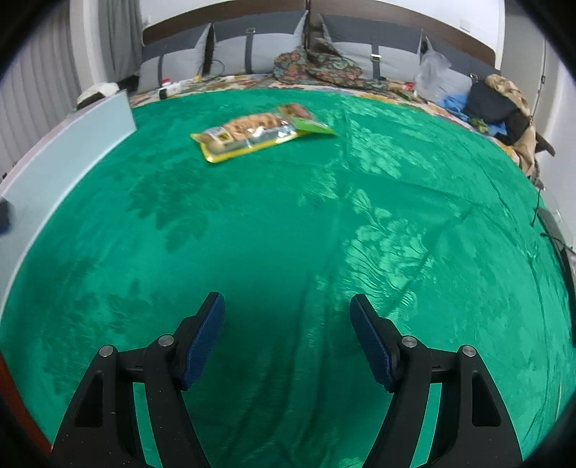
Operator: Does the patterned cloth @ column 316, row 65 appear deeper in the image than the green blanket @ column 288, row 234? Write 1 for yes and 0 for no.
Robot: 1
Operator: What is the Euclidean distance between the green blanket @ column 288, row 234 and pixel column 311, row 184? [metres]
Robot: 0.064 metres
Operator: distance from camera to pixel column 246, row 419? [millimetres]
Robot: 88 millimetres
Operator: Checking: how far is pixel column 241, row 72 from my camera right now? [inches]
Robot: 37.6 inches
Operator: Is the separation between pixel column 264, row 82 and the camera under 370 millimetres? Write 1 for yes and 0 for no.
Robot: 0
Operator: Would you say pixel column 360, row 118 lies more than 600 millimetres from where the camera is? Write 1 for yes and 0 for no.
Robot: 0
